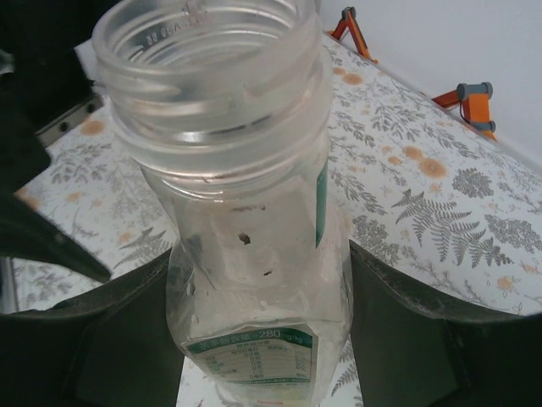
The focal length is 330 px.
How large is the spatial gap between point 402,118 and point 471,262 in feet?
0.94

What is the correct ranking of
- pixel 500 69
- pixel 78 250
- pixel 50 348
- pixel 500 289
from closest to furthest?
pixel 50 348, pixel 78 250, pixel 500 289, pixel 500 69

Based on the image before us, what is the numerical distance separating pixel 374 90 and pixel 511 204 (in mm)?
317

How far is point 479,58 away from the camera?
1.816 ft

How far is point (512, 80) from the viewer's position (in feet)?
1.72

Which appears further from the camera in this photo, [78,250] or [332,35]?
[332,35]

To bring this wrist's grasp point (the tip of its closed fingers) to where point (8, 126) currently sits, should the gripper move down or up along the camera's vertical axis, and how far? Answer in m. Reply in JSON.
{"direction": "up", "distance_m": 0.056}

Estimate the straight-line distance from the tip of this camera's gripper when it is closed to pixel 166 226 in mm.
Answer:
331

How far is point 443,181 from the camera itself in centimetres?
49.7

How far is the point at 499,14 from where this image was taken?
50.4cm

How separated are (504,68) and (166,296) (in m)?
0.63

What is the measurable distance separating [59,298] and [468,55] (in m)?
0.71

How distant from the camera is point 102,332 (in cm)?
6.4

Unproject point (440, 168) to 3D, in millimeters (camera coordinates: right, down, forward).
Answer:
(261, -52, 514)

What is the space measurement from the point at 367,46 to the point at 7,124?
751 millimetres

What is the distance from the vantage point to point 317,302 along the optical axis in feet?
0.32

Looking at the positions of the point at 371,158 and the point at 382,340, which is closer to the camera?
the point at 382,340

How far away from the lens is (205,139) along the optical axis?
0.230ft

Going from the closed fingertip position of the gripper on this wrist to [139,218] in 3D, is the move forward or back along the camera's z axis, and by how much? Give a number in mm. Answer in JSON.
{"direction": "forward", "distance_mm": 308}

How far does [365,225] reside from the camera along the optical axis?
1.470ft

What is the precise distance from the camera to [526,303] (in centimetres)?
37.9

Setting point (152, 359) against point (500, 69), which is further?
point (500, 69)

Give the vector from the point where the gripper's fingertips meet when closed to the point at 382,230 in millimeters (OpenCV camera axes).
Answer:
(148, 18, 294)

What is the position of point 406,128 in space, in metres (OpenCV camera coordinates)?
(0.231, -0.128, 0.575)

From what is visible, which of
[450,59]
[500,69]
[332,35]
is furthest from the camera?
[332,35]

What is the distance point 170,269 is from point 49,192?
48.5 cm

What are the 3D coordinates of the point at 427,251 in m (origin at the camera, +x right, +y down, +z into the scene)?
(0.197, 0.063, 0.422)
